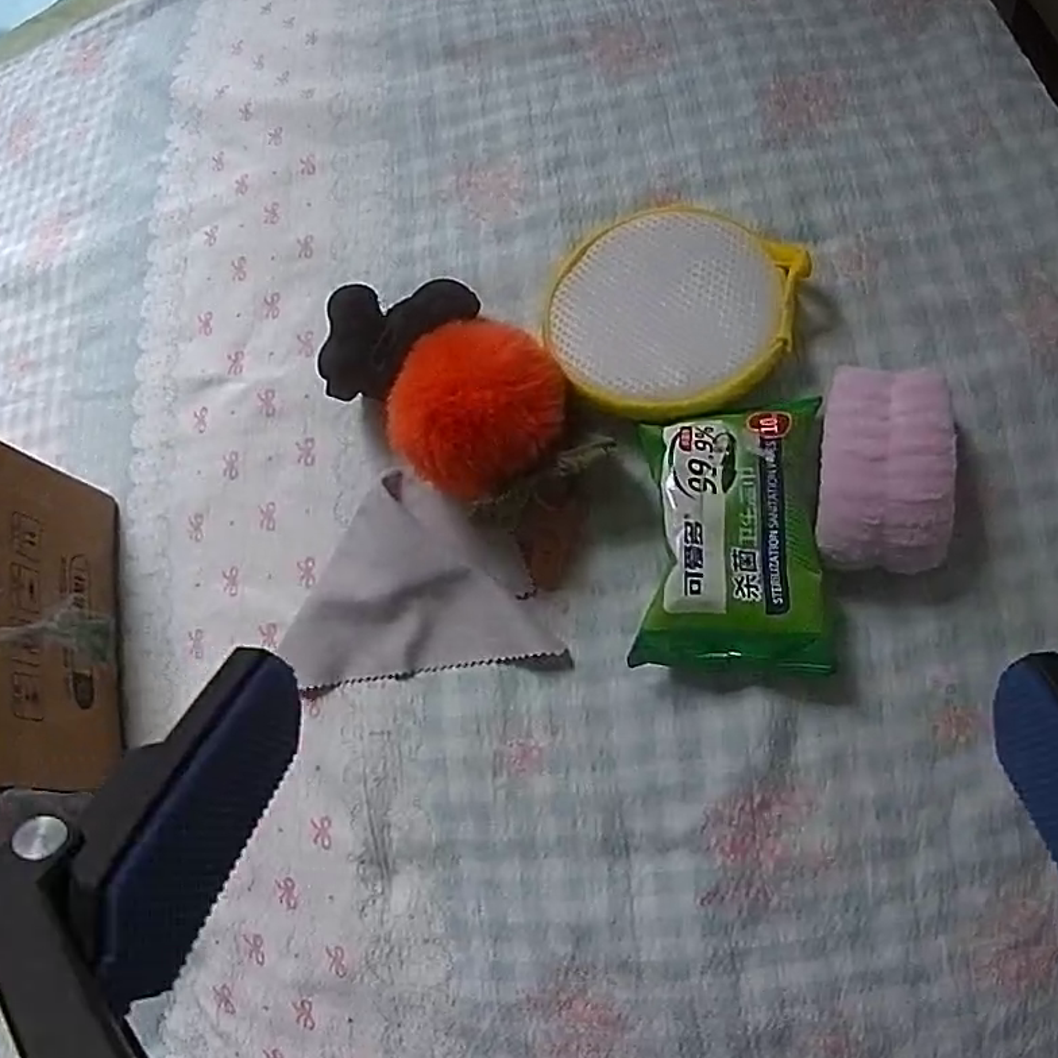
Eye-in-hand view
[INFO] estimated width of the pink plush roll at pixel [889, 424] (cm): 5.0
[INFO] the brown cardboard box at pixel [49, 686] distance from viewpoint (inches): 12.2
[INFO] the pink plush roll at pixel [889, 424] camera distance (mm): 302
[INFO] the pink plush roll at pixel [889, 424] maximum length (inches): 3.0
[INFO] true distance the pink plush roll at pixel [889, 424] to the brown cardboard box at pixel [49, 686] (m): 0.398
